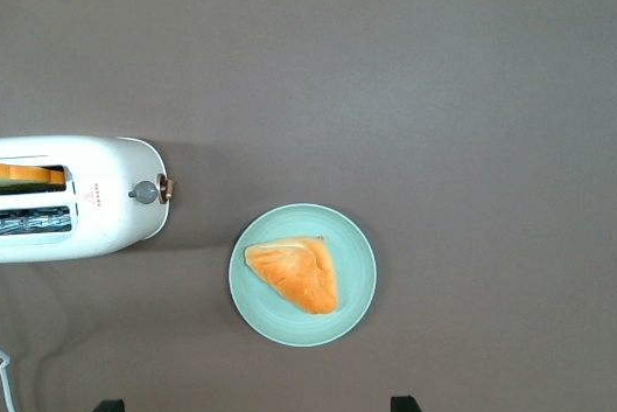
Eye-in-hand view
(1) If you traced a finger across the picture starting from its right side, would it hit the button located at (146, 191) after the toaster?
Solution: no
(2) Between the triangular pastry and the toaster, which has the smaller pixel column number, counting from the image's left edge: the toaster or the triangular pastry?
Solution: the toaster
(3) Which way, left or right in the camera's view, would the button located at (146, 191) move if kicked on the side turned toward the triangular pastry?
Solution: left
